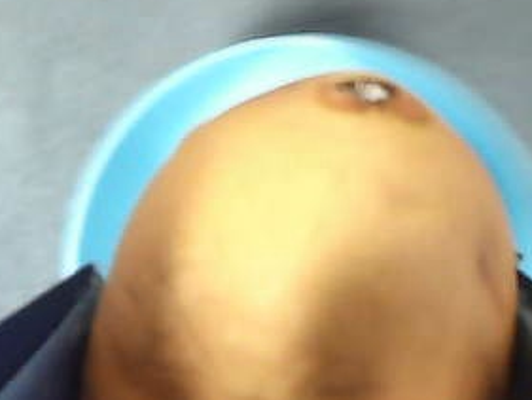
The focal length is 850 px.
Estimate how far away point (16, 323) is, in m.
0.106
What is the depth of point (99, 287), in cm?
11.8
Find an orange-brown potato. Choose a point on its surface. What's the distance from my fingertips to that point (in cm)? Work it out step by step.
Where the fingertips would meet: pixel (303, 285), depth ≈ 13.4 cm
Orange-brown potato: pixel (300, 345), depth ≈ 8.8 cm
Ahead = object depth − fingertip depth = 8.8 − 13.4 = -4.6 cm
Right of the fingertips ≈ 0.0 cm
Down from the fingertips ≈ -0.3 cm
Distance = √(ahead² + right² + down²) = √((-4.6)² + 0.0² + (-0.3)²) = 4.6 cm
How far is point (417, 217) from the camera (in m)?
0.095
